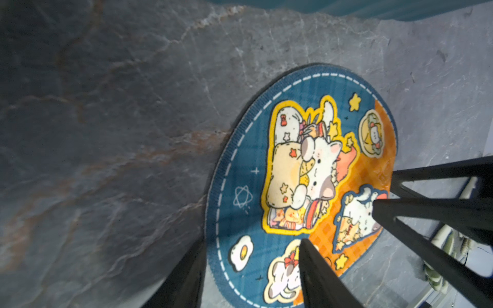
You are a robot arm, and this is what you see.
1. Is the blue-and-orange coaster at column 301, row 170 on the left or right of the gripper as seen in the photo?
Pretty sure it's right.
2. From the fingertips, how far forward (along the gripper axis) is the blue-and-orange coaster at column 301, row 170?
About 3.5 centimeters.
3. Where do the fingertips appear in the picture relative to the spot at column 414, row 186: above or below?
The fingertips appear below the spot at column 414, row 186 in the picture.
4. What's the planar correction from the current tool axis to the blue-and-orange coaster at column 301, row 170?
It's 3.6 centimeters right and 2.5 centimeters up.
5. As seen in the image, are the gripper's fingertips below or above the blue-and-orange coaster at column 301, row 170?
The gripper's fingertips appear below the blue-and-orange coaster at column 301, row 170 in the image.
